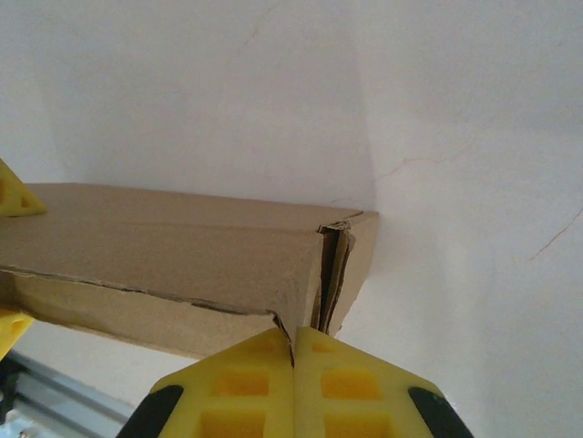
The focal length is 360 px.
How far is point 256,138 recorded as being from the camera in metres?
0.294

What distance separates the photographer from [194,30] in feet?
1.029

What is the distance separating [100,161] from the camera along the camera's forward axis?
34.7 cm

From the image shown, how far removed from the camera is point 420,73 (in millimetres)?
253

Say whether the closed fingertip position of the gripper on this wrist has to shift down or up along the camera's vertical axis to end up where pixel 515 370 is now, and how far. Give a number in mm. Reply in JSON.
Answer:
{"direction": "down", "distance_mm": 66}

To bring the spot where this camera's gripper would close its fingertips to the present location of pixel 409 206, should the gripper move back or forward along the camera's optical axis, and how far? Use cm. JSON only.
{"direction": "forward", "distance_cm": 16.1}

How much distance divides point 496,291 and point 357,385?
208 mm

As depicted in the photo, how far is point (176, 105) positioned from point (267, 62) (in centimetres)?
9.2

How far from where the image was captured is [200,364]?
0.236 ft

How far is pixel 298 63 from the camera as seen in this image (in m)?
0.282

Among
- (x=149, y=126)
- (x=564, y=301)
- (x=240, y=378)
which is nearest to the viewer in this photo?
(x=240, y=378)

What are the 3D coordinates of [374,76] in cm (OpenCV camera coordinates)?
(6.3, -10.5, 26.4)

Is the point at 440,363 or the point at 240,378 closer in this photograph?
the point at 240,378

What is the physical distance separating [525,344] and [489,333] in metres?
0.021

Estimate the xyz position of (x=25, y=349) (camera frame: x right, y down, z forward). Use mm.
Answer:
(-283, 140, 378)

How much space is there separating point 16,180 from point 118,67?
0.232 meters

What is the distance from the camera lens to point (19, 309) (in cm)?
15.5

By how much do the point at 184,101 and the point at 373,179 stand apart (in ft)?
0.589

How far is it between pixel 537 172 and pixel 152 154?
30.4cm

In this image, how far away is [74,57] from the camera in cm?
35.9

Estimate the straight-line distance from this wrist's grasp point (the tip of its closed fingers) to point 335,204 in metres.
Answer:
0.187

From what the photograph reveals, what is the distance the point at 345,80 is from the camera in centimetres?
27.0

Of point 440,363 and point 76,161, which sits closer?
point 440,363

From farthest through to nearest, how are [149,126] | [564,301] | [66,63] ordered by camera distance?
[66,63], [149,126], [564,301]

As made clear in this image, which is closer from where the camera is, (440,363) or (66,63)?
(440,363)

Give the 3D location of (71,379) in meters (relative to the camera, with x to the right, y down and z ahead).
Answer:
(-0.220, 0.161, 0.357)

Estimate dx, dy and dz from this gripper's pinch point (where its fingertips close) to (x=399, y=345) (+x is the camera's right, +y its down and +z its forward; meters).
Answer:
(0.078, 0.057, 0.163)
